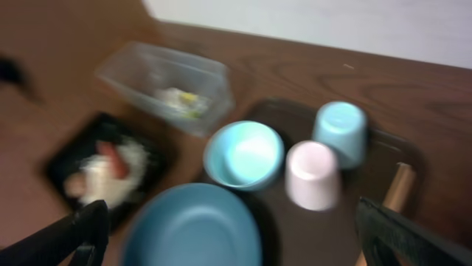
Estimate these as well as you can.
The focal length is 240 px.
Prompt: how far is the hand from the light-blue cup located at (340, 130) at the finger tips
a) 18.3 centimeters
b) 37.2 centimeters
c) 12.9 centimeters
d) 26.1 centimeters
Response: d)

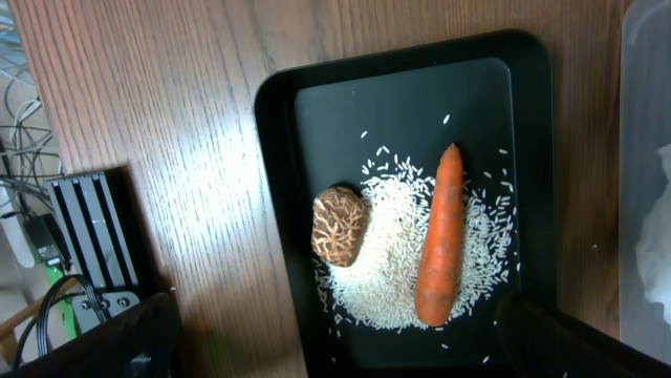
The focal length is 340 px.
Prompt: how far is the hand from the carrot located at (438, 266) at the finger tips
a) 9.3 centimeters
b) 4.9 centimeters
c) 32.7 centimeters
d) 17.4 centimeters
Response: d)

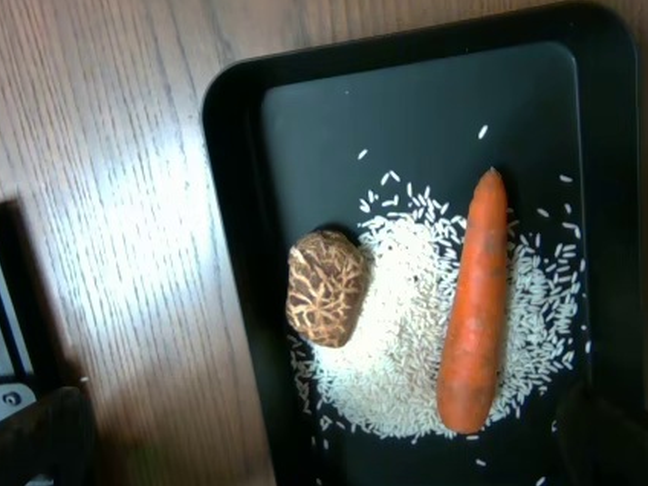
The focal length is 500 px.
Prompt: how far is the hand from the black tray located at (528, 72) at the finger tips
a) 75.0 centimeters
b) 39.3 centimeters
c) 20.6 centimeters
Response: c)

